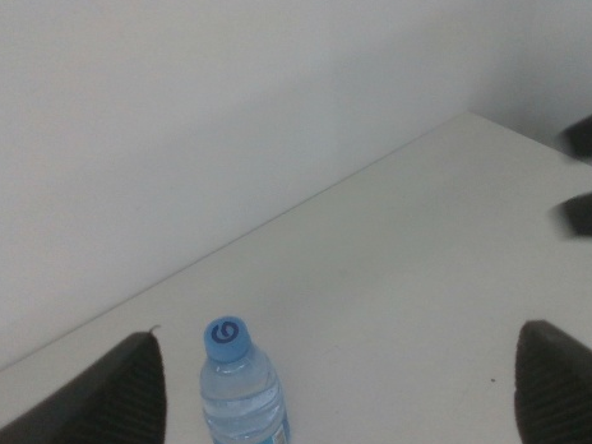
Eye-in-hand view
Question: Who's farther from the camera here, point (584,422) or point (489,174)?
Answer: point (489,174)

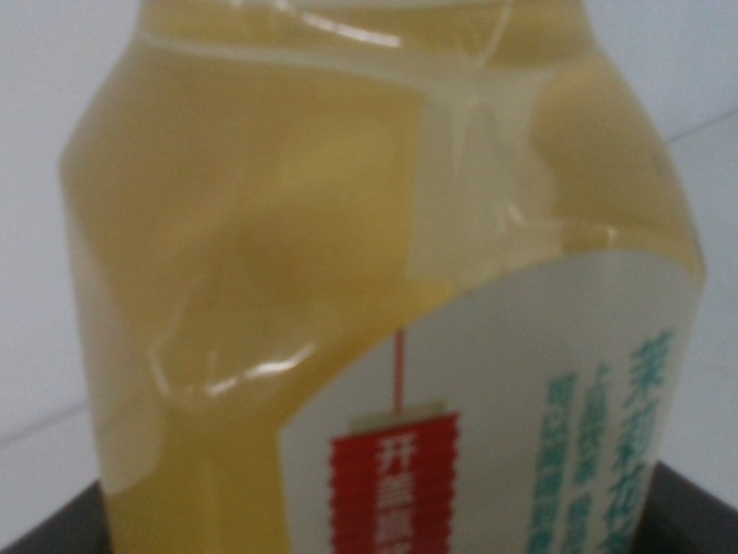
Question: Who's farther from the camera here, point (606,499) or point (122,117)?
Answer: point (122,117)

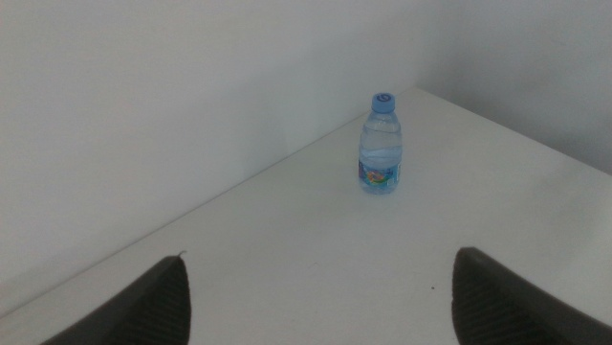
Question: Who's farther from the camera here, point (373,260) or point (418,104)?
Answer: point (418,104)

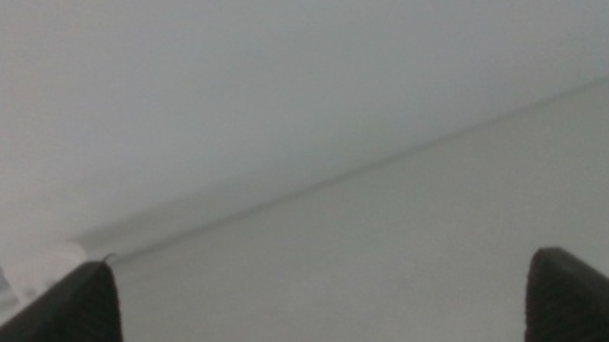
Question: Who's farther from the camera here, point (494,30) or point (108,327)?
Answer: point (494,30)

